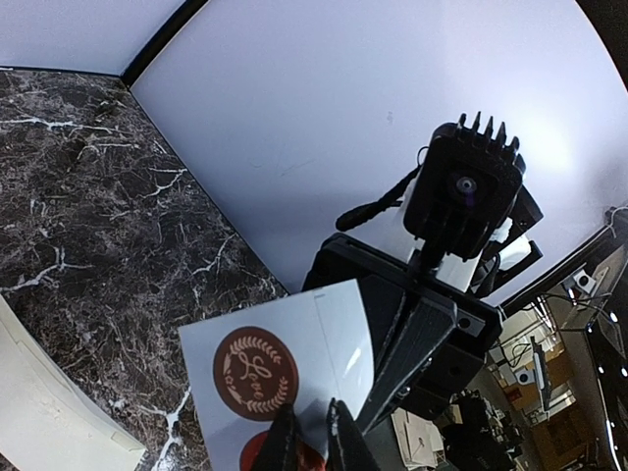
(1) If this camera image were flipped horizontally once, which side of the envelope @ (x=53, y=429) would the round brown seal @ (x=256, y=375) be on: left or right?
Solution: Left
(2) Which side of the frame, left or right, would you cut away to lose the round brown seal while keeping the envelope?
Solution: Right
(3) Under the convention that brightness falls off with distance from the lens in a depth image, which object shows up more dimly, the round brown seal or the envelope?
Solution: The envelope
